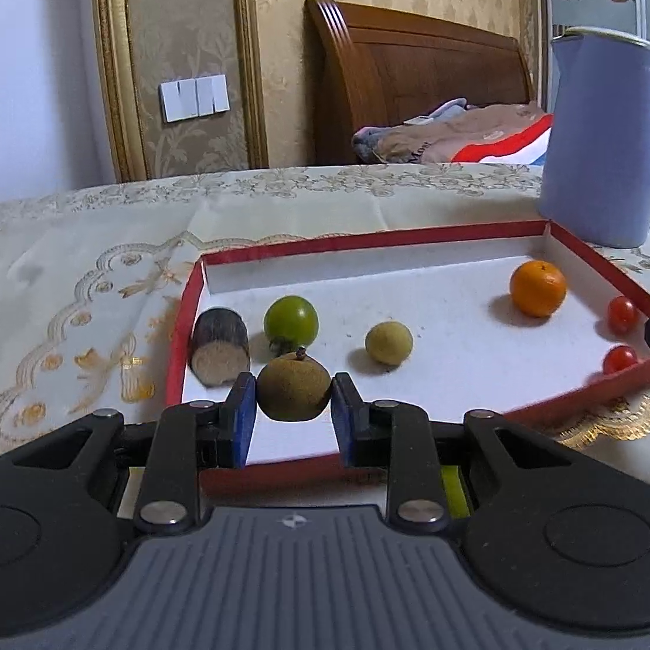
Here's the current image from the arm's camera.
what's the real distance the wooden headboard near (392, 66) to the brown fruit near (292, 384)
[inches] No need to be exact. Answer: 55in
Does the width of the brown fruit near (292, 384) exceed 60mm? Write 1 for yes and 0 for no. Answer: 0
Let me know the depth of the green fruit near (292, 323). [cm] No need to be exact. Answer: 26cm
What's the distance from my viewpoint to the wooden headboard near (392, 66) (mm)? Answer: 1301mm
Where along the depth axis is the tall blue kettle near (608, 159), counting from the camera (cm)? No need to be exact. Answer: 36cm
